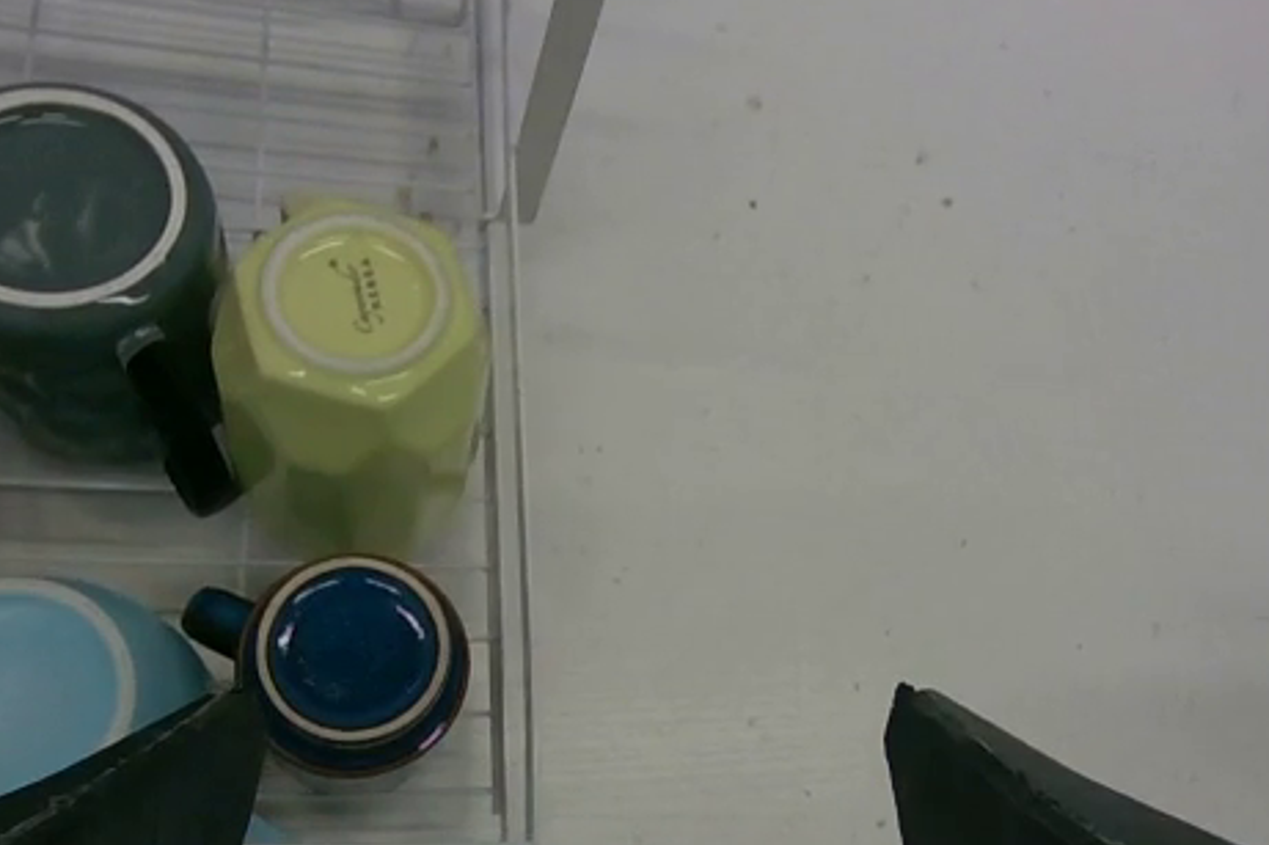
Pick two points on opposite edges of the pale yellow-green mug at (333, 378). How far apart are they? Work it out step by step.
Actual size ≈ 7.1 cm
Edges: (218, 378), (485, 378)
Size in the image = 485 − 218 = 267 px
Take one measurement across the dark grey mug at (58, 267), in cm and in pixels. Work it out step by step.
Actual size ≈ 11.1 cm
Edges: (50, 85), (68, 459)
Size in the image = √((68 − 50)² + (459 − 85)²) = 374 px
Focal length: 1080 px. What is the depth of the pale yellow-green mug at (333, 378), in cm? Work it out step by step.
Distance from the camera = focal length × actual size / size in the image = 1080 × 7.1 / 267 = 28.7 cm
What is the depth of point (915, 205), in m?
0.537
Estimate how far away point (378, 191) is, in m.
0.471
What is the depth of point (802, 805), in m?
0.432
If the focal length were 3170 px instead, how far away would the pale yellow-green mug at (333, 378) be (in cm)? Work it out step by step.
Distance from the camera = focal length × actual size / size in the image = 3170 × 7.1 / 267 = 84.3 cm
